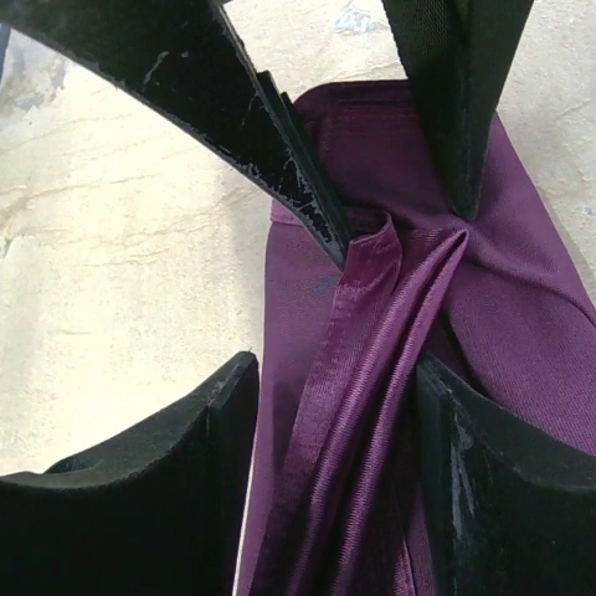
The cloth at (x=462, y=288) sits 4 centimeters from the gripper's fingertips.
